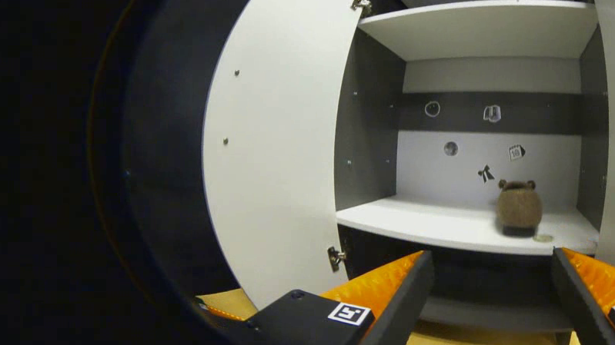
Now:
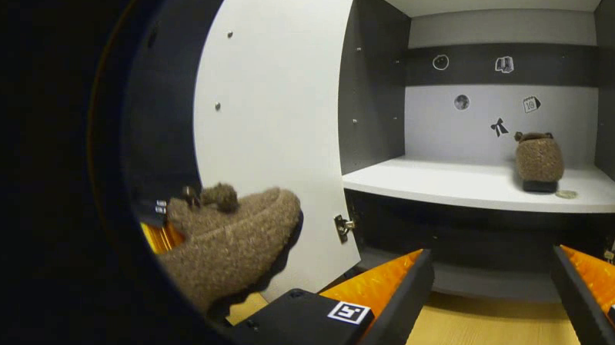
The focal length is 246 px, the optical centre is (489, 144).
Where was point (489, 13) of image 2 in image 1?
[480, 61]
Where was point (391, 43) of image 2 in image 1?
[386, 88]
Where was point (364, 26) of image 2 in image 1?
[361, 70]
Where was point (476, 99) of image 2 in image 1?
[464, 146]
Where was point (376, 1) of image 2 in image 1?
[373, 45]
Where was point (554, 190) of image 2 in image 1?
[532, 234]
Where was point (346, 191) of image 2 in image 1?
[339, 226]
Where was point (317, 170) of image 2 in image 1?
[313, 206]
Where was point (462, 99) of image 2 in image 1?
[451, 146]
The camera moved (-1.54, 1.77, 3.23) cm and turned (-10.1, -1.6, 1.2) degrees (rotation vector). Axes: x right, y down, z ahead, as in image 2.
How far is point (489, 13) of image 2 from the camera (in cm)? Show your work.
Match in image 1: (480, 61)
Lens distortion: too large to triangulate
Depth by eye ≈ 56.0 cm
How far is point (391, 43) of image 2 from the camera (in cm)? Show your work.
Match in image 1: (386, 88)
Lens distortion: too large to triangulate
Depth by eye ≈ 52.3 cm
